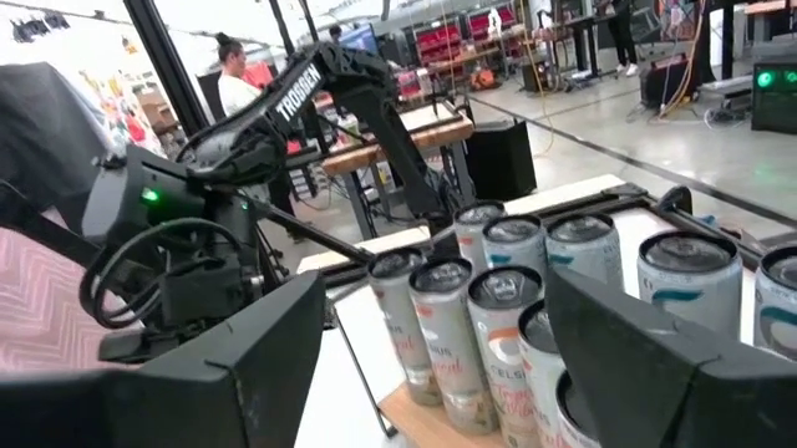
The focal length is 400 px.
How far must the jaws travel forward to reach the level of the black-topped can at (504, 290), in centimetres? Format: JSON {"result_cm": 15}
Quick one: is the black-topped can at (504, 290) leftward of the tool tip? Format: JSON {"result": false}
